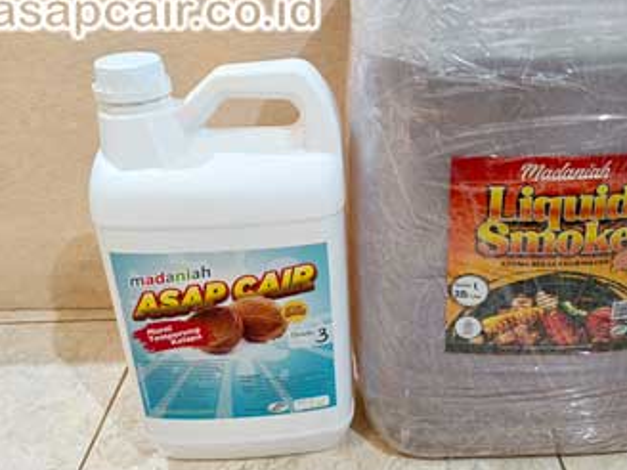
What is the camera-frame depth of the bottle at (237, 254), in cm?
49.8
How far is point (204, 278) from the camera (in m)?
0.43
